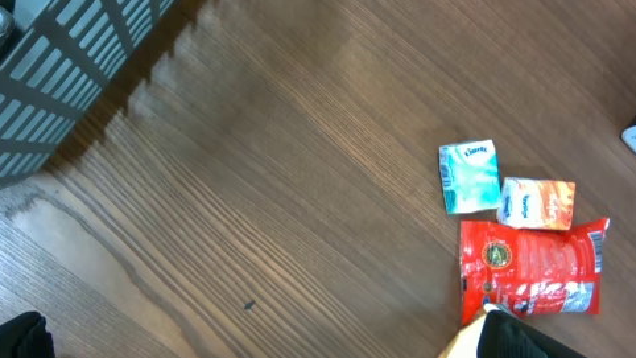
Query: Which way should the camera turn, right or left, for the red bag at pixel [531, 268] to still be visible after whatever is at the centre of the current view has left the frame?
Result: Right
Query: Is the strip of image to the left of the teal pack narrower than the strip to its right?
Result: No
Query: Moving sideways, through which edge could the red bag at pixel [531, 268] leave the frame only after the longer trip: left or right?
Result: Left
